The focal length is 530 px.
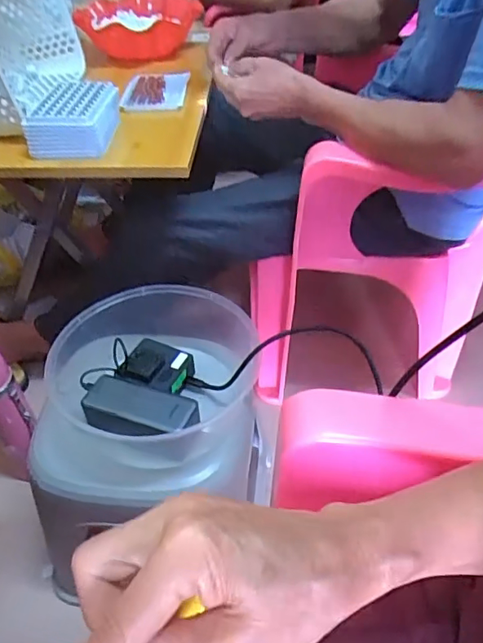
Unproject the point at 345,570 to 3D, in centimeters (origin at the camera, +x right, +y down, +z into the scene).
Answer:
(4.1, 9.7, 20.2)

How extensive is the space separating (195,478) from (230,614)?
1.329 feet

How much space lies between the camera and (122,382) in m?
0.62

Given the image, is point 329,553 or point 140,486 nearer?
point 329,553

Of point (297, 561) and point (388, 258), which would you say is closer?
point (297, 561)

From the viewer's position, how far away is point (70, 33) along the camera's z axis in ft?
3.03

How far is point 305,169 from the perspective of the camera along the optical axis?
68.7 centimetres

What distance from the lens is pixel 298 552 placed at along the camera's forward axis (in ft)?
0.65

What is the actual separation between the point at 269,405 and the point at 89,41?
0.73m

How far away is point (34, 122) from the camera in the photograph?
0.67 metres

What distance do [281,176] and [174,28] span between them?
0.35 meters

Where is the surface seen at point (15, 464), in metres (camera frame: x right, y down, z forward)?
(-0.426, 0.271, 0.971)

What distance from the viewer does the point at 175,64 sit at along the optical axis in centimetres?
97.9

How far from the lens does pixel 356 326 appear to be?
109.8 cm

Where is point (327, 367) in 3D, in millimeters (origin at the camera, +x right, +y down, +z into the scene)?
(171, 93, 1055)

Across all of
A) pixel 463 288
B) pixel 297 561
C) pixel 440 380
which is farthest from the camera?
pixel 440 380

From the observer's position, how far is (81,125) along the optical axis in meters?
0.66

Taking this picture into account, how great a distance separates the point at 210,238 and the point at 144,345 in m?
0.22

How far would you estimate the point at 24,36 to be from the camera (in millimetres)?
914

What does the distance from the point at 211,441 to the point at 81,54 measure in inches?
28.55

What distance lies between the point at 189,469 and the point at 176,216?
38.1 centimetres

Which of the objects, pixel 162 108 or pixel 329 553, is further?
pixel 162 108

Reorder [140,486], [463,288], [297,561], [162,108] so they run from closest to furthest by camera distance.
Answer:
1. [297,561]
2. [140,486]
3. [162,108]
4. [463,288]
